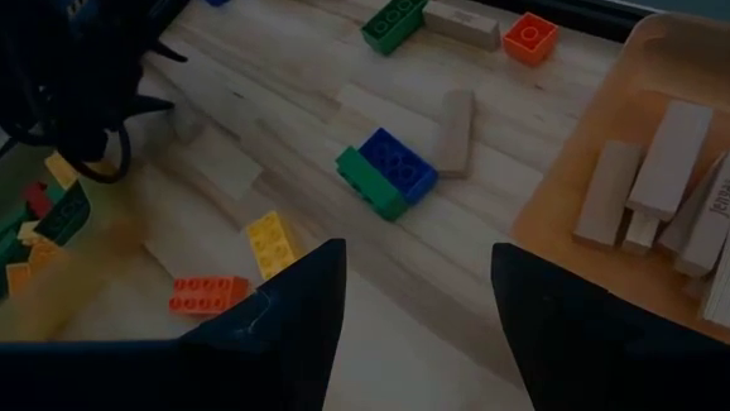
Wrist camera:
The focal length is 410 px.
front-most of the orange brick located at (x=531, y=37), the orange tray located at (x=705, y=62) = orange tray
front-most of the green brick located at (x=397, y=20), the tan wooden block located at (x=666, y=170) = tan wooden block
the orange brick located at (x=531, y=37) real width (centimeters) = 3.8
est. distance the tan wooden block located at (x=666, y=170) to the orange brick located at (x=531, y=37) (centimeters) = 16.2
